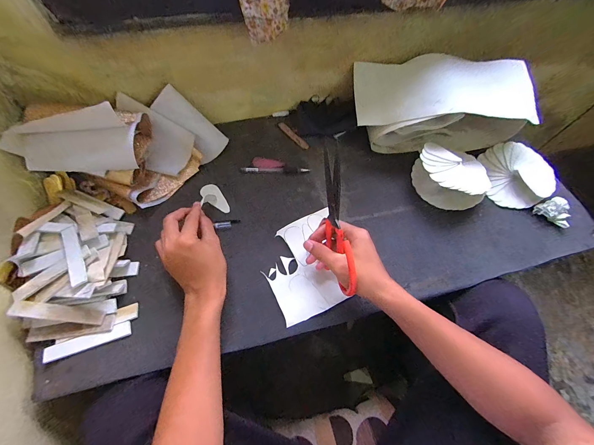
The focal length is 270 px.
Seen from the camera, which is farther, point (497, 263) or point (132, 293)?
point (497, 263)

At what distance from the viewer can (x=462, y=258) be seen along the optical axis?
0.473 meters

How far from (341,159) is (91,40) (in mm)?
453

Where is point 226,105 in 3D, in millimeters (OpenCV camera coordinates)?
(-141, -235, 536)

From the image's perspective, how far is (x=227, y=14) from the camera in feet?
1.378

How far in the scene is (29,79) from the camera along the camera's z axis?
421mm

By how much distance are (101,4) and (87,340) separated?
1.568ft

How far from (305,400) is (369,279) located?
0.677 metres

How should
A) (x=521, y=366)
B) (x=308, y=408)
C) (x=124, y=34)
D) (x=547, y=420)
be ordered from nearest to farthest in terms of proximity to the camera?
1. (x=547, y=420)
2. (x=521, y=366)
3. (x=124, y=34)
4. (x=308, y=408)

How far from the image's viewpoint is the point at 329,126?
0.582 metres

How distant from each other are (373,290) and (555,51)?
1030 millimetres

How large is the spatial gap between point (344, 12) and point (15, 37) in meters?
0.491

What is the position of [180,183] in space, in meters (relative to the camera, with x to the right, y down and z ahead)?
(-0.220, -0.073, 0.504)

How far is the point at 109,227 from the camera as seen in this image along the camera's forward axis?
0.436 metres

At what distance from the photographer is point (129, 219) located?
465 millimetres

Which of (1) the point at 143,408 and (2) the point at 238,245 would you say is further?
(2) the point at 238,245

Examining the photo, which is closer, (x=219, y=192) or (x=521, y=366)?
(x=521, y=366)

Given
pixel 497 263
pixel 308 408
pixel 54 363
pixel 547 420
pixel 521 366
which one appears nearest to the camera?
pixel 547 420

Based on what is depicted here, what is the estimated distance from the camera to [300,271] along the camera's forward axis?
1.440 feet

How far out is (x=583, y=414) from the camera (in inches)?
29.66

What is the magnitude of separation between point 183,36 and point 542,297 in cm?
124.0

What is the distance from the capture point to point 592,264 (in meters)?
0.981

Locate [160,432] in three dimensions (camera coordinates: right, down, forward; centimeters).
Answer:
(-15.2, 23.4, 29.7)
